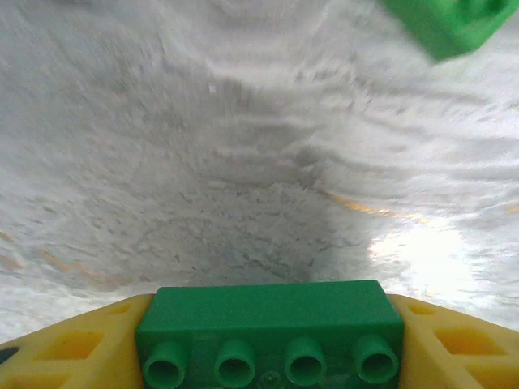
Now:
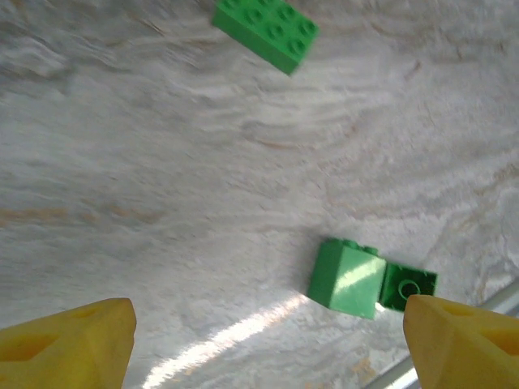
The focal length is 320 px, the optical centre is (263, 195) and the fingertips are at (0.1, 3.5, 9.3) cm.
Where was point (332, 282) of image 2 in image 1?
out of view
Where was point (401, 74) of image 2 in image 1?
out of view
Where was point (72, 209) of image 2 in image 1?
out of view
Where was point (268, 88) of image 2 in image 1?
[376, 85]
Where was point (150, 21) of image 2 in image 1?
out of view
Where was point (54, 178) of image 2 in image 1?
out of view
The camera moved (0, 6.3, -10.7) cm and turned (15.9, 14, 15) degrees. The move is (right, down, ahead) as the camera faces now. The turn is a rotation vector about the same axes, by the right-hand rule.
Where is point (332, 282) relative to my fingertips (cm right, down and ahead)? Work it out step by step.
Match in image 1: out of view, so can't triangulate
Depth ~ 18.9 cm
Right of the camera = (x - centre x) * depth / focal length = (332 - 263) * 18.9 / 320 = 4.1 cm
Down from the camera = (y - centre y) * depth / focal length = (282 - 195) * 18.9 / 320 = 5.1 cm
Offset = (right, down, depth) - fingertips = (4.1, 5.1, 18.9) - (0.1, 3.5, 9.3) = (4.0, 1.6, 9.6) cm
Between the fingers? no
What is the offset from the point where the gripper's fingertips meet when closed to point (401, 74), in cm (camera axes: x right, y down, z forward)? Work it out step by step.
Match in image 1: out of view, so can't triangulate
Depth ~ 25.1 cm
Right of the camera ~ 11.0 cm
Down from the camera ~ -9.6 cm
Offset = (right, down, depth) - fingertips = (11.0, -9.6, 25.1) - (0.1, 3.5, 9.3) = (10.9, -13.1, 15.8) cm
Between the fingers? no
